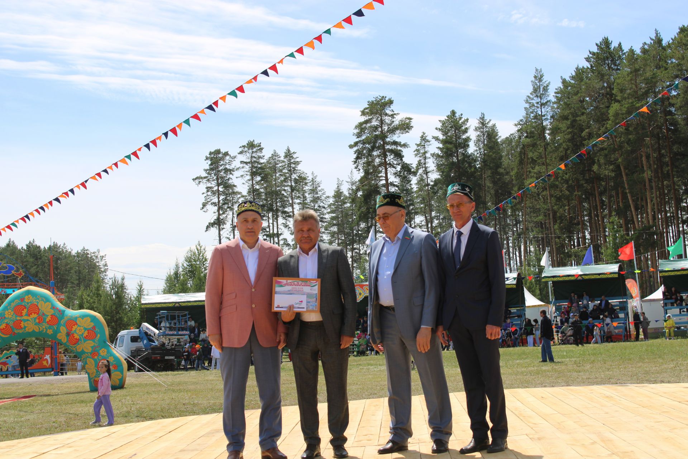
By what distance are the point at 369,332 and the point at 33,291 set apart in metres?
11.7

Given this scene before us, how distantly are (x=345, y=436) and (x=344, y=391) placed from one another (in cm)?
33

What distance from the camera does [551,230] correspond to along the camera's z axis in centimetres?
4525

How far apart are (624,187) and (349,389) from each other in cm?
3453

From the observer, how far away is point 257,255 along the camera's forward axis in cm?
439

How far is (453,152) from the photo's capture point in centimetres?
4431

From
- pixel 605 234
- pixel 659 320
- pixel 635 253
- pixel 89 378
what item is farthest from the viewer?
pixel 605 234

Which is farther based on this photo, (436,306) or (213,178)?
(213,178)

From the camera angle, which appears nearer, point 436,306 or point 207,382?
point 436,306

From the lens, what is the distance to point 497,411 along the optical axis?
12.9 ft

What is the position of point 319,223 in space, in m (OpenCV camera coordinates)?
(-0.19, -0.05, 4.46)

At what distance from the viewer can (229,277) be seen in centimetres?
428

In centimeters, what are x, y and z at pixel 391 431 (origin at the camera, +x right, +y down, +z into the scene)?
(33, 141, 408)

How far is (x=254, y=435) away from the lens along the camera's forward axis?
5.10 metres

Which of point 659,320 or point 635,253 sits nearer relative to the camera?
point 659,320

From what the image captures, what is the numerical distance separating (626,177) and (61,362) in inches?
1328

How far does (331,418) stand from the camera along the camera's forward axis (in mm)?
4133

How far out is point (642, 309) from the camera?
2486 centimetres

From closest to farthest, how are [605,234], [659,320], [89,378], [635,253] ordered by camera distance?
[89,378] < [659,320] < [635,253] < [605,234]

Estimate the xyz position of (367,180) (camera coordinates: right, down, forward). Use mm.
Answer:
(1516, -3159, 37688)

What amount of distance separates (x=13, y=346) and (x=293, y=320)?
39.6 metres

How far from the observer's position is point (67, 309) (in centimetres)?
1380

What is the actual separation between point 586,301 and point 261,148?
27.2 metres
